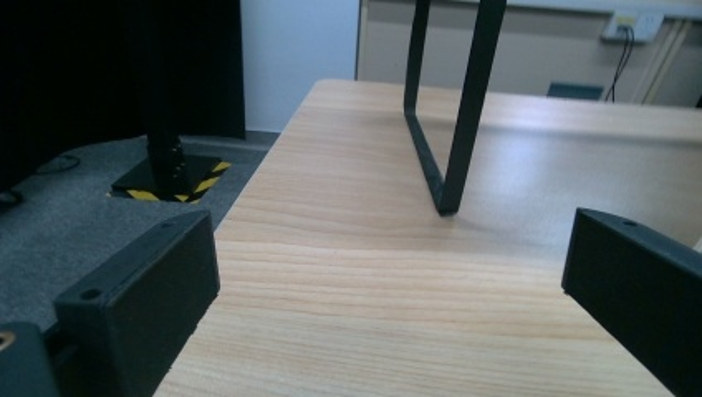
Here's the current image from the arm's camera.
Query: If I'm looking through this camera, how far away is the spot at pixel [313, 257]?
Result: 21 centimeters
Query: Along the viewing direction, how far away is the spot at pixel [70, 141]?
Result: 123 centimeters
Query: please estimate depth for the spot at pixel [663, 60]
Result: 131 centimeters
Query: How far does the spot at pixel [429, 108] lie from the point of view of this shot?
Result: 43 centimeters
